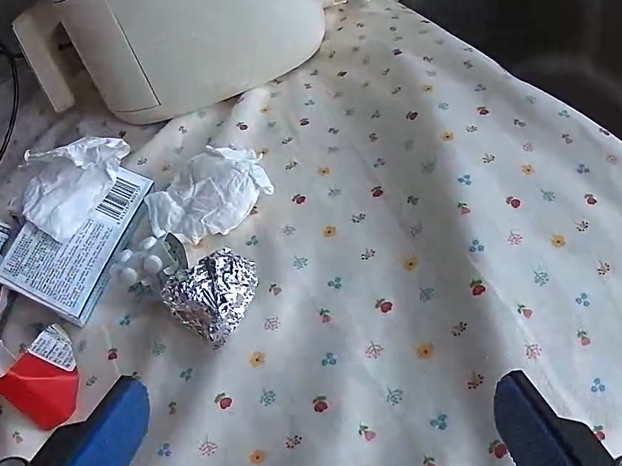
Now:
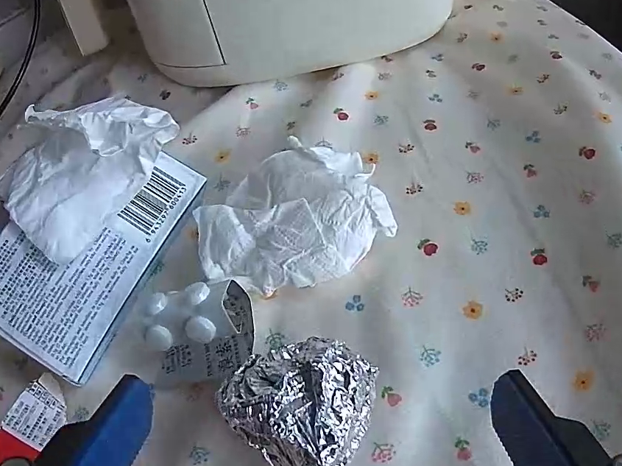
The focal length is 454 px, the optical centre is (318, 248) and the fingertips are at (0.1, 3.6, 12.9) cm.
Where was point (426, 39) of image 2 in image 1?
[306, 60]
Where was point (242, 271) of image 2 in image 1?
[178, 230]
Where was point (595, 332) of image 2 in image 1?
[416, 230]
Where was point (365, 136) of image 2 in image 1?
[259, 137]
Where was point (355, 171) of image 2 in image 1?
[246, 159]
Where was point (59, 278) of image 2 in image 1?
[62, 252]
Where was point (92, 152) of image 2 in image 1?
[77, 168]
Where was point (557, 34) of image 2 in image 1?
[402, 35]
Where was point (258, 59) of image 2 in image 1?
[182, 96]
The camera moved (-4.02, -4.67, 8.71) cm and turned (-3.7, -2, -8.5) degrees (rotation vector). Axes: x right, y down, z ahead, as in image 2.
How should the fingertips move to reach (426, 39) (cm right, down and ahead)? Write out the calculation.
Match in image 1: (306, 60)
Lens distortion: too large to triangulate
Depth by eye ≈ 25.0 cm
Right of the camera ≈ 6.6 cm
Down from the camera ≈ -12.7 cm
From the fingertips = (right, down, depth) − fingertips = (6.6, -12.7, 25.0) − (0.1, 3.6, 12.9) = (6.5, -16.3, 12.1) cm
Between the fingers? no
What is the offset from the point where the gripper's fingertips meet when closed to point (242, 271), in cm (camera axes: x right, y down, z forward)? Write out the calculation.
Match in image 1: (178, 230)
Lens distortion: small
Without the rotation = (178, 230) rotated by (3.7, 2, 8.5) degrees = (201, 182)
Parallax in y = 182 − 271 = -89 px
Pixels from centre = 182 − 248 = -66 px
Depth = (focal length × move down − pixels from centre × move ahead) ÷ parallax = (454 × (-4.67) − (-66) × 8.71) ÷ (-89) = (-2120.18 − (-574.86)) ÷ (-89) = -1545.32 ÷ (-89) = 17.4 cm
Right of the camera = (x − centre x) × depth ÷ focal length = (242 − 318) × 17.4 ÷ 454 = -2.9 cm
Down from the camera = (y − centre y) × depth ÷ focal length = (271 − 248) × 17.4 ÷ 454 = 0.9 cm
From the fingertips = (right, down, depth) − fingertips = (-2.9, 0.9, 17.4) − (0.1, 3.6, 12.9) = (-3.0, -2.7, 4.5) cm
Between the fingers? no
